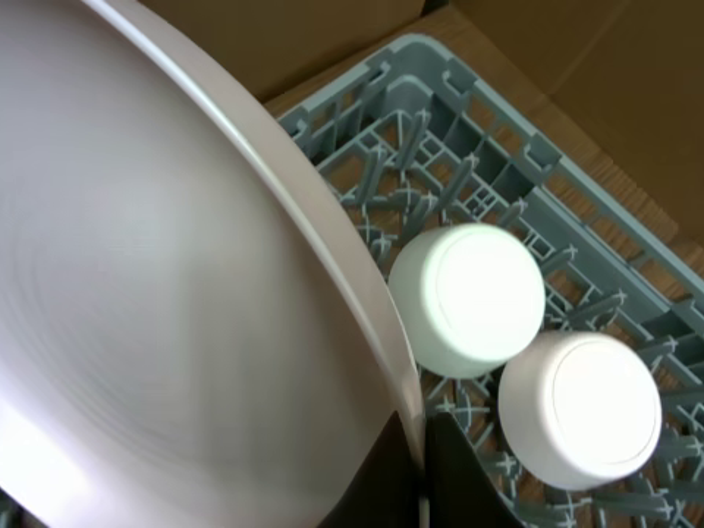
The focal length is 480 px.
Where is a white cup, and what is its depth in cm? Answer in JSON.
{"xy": [465, 279], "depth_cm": 32.2}
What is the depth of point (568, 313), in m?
0.43
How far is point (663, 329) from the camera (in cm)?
43.0
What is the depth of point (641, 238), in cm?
38.0
